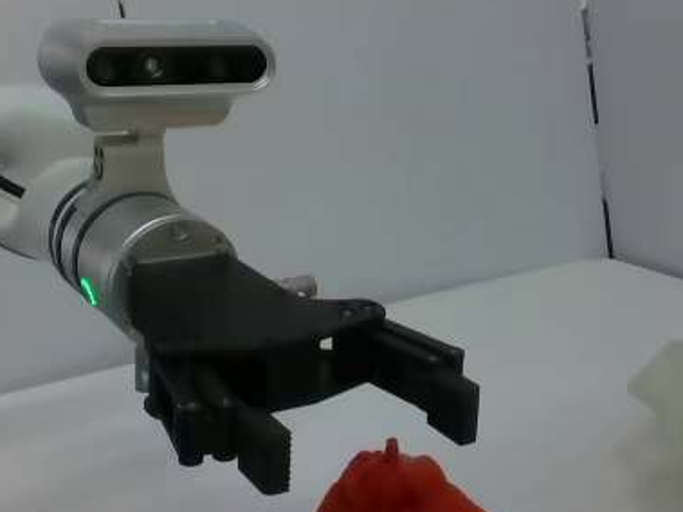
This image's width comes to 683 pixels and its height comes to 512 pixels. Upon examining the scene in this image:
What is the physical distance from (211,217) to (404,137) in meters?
0.181

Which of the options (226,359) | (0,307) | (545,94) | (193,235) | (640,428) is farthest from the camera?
(545,94)

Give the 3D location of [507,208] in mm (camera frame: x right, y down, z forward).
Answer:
(149, -43, 979)

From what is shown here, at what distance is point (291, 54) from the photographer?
2.944 feet

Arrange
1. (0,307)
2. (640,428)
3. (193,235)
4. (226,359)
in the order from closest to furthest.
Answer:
(226,359) → (193,235) → (640,428) → (0,307)

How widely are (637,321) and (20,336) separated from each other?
475 mm

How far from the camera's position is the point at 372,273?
0.954 metres

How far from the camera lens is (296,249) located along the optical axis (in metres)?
0.930

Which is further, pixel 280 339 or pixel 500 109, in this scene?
pixel 500 109

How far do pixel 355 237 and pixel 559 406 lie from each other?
30.8cm

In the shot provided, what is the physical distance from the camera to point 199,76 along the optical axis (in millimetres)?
412

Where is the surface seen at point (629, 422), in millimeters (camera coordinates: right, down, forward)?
(167, 96, 647)

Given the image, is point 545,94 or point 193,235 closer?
point 193,235

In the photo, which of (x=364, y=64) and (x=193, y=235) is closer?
(x=193, y=235)

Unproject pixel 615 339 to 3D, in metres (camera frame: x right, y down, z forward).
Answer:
(0.194, 0.059, 0.786)

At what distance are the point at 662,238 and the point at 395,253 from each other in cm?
22.5

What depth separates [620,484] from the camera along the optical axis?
57.4cm

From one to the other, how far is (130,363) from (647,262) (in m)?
0.450

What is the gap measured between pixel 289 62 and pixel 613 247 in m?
0.349

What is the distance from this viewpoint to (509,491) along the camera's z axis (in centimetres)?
58.2

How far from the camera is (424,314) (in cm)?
90.7

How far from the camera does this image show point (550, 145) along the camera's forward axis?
979 millimetres

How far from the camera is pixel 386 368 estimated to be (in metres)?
0.403
